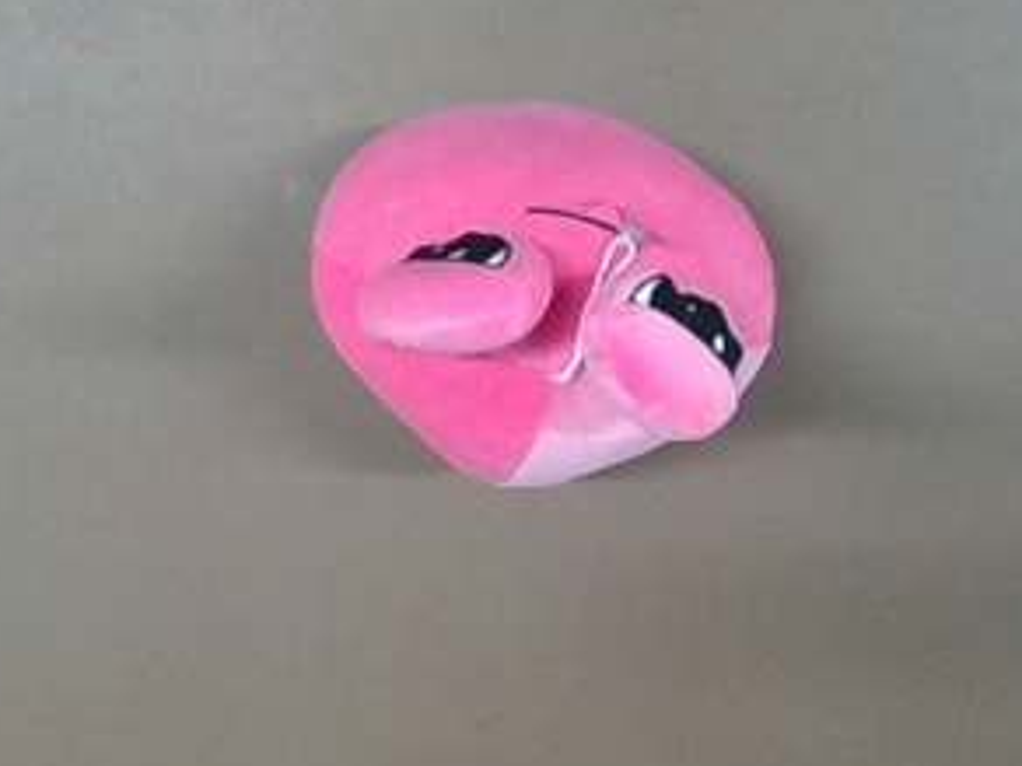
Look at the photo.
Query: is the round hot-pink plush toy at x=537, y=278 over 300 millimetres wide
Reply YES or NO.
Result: NO
